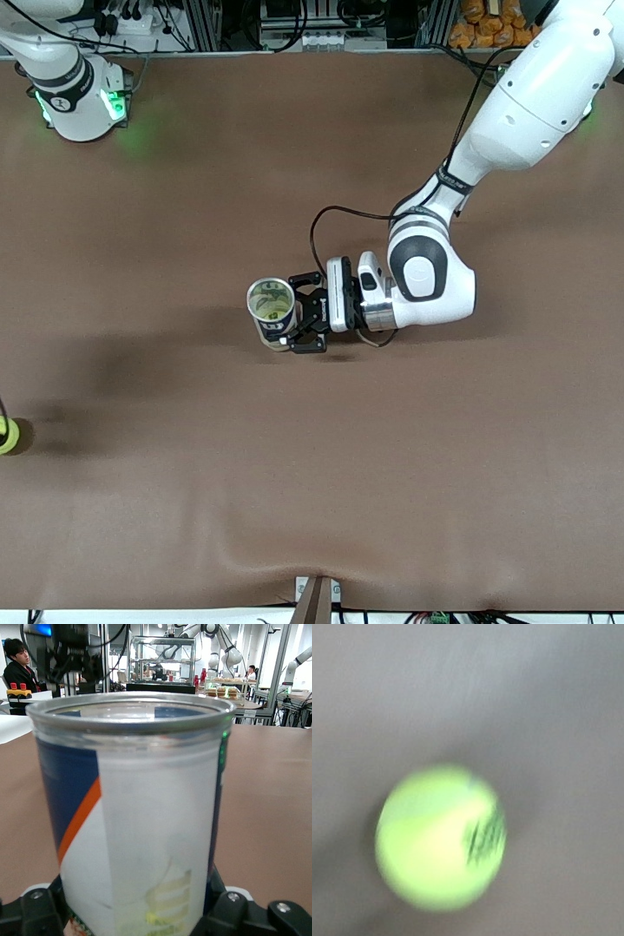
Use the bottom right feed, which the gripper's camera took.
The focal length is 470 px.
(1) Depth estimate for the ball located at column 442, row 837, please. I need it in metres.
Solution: 0.233 metres
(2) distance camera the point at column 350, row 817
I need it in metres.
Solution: 0.281 metres
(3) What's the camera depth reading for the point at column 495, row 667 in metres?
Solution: 0.281 metres
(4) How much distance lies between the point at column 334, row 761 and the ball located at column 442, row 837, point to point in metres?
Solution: 0.089 metres
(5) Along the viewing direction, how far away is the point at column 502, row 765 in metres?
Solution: 0.288 metres
